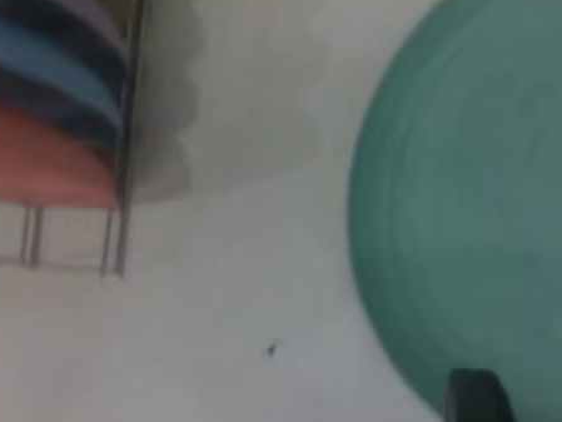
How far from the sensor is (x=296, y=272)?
14.79 inches

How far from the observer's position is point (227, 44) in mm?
429

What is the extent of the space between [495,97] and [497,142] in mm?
20

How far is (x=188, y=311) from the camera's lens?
1.370 ft

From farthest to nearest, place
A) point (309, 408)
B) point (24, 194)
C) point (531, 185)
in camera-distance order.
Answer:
point (24, 194) > point (309, 408) > point (531, 185)

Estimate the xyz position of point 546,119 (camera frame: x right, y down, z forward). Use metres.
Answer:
(0.108, -0.037, 0.308)

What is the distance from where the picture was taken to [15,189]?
43.9 cm

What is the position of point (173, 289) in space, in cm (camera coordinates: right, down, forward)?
(-6.0, 4.4, 42.7)

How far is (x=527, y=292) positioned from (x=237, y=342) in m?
0.156

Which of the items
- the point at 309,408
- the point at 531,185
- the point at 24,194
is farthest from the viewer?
the point at 24,194

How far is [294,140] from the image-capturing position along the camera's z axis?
389mm

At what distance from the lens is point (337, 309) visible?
357 mm

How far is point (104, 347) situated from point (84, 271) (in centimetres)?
5.1

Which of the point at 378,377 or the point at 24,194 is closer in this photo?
the point at 378,377

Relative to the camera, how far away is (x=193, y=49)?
44.5 cm

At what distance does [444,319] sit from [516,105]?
95 mm

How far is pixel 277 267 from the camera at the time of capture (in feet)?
1.258

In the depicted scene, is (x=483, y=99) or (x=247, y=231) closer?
(x=483, y=99)

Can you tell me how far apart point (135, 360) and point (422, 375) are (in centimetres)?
18.5

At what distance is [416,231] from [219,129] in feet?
0.456

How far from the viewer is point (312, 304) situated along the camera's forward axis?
366mm

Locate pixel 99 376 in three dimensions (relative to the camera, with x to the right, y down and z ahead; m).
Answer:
(-0.107, 0.098, 0.456)

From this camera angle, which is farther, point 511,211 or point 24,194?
point 24,194
